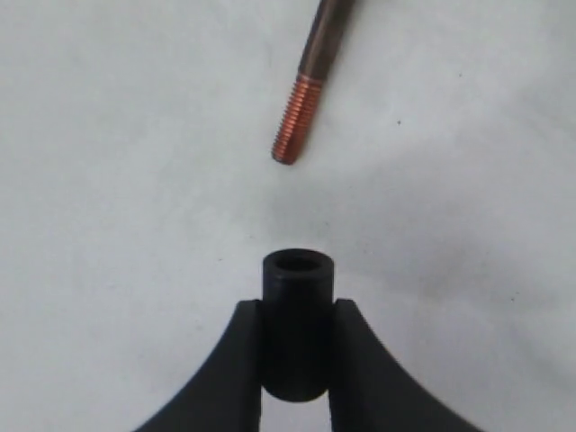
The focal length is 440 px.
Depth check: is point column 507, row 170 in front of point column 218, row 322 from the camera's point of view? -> yes
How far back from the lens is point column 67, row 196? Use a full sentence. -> The distance between the lens and point column 67, row 196 is 16.8 cm.
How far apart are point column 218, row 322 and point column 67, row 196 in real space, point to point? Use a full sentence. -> The estimated distance from point column 67, row 196 to point column 218, row 322 is 7.5 cm.
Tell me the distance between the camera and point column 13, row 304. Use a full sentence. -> As far as I can tell, point column 13, row 304 is 18.4 cm from the camera.
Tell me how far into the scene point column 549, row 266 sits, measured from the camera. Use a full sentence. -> Point column 549, row 266 sits 16.0 cm from the camera.
